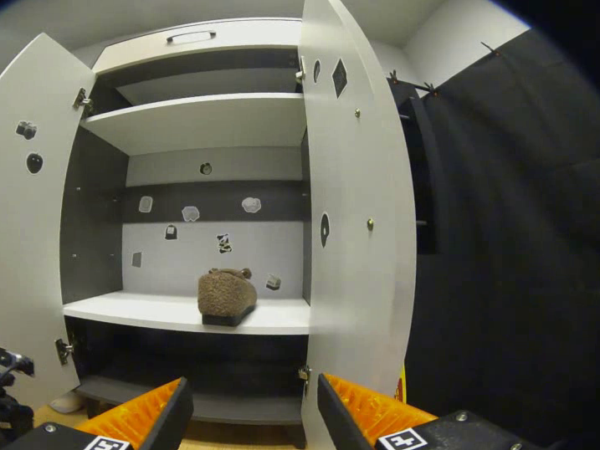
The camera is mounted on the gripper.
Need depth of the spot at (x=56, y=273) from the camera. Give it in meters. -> 0.324 meters
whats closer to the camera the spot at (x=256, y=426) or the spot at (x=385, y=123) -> the spot at (x=385, y=123)
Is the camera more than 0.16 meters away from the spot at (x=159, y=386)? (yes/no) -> yes
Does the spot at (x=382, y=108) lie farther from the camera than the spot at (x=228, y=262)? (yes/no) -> no
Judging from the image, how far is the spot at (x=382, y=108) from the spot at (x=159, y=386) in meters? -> 0.607 meters
